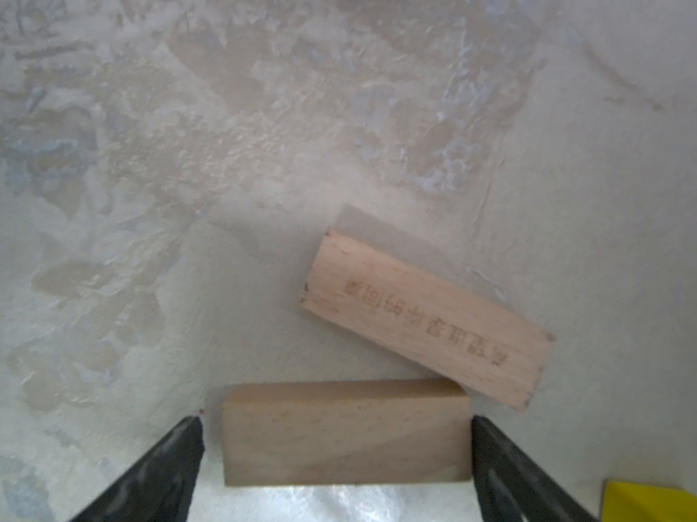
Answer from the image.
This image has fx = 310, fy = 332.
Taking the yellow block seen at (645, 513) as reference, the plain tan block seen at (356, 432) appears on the left side in the photo.
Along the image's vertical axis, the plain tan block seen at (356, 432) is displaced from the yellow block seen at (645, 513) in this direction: up.
